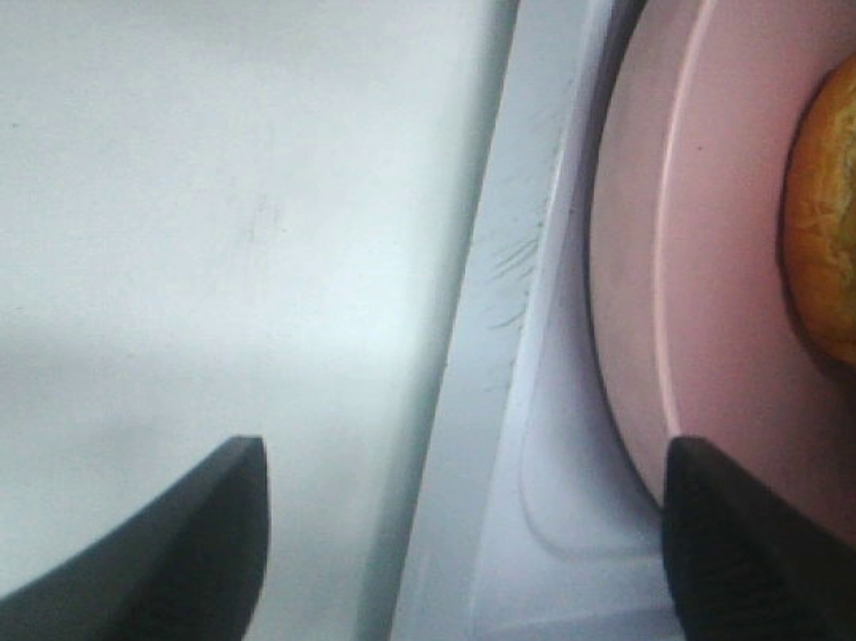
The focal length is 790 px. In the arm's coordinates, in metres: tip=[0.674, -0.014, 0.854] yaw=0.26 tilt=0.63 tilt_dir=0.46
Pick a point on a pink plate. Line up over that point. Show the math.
Pink plate: at (747, 21)
Going straight down, the gripper lands at: (228, 329)
Gap right in the picture ~ 0.143 m
Gap up in the picture ~ 0.079 m
Picture right, in the arm's axes = (cos(yaw), sin(yaw)) = (cos(0.26), sin(0.26)) = (0.966, 0.257)
Picture up, in the arm's axes = (-sin(yaw), cos(yaw)) = (-0.257, 0.966)
Move = gap right * picture right + gap up * picture up = 0.143 * (0.966, 0.257) + 0.079 * (-0.257, 0.966) = (0.118, 0.113) m
Goal = tip + move = (0.674, -0.014) + (0.118, 0.113) = (0.792, 0.099) m
Length of the move = sqrt(0.118**2 + 0.113**2) = 0.163 m
Lined up before moving (within 0.02 m)? 0.163 >= 0.02, so no
